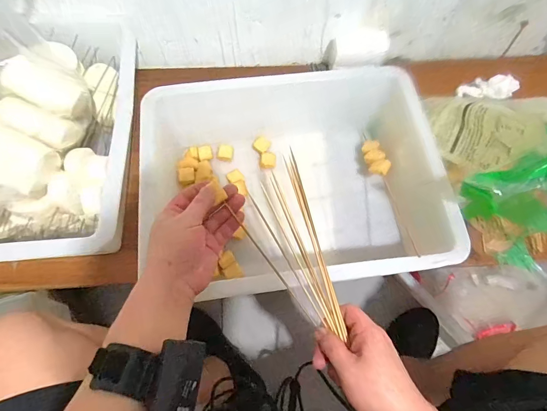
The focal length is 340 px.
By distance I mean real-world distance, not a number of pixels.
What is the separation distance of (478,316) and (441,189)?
0.472 metres

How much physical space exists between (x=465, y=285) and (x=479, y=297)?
43mm

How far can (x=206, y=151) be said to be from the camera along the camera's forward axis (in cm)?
59.2

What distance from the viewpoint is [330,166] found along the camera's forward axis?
58.3 cm

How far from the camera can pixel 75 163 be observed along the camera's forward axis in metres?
0.462

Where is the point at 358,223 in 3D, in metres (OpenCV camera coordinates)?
(0.140, 0.030, 0.557)

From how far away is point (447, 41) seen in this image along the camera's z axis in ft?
2.165

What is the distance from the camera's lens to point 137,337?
11.41 inches

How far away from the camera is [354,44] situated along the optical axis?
635mm

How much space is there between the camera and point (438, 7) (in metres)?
0.599

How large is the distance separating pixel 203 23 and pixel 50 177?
1.205 feet

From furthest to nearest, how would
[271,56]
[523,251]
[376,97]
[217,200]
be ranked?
1. [271,56]
2. [376,97]
3. [523,251]
4. [217,200]

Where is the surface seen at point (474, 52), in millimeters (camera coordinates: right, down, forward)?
(407, -310, 687)

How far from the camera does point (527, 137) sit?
38.1cm

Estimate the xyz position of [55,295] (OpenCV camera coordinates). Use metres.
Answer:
(-0.421, 0.173, 0.654)

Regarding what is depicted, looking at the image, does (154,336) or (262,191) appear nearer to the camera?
(154,336)

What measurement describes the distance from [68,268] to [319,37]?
596 mm

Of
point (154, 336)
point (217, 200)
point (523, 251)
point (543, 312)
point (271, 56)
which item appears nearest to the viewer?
point (154, 336)

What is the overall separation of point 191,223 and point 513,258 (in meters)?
0.422

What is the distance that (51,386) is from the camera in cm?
36.1

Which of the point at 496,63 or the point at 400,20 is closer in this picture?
the point at 400,20

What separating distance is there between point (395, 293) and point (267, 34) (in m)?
0.624
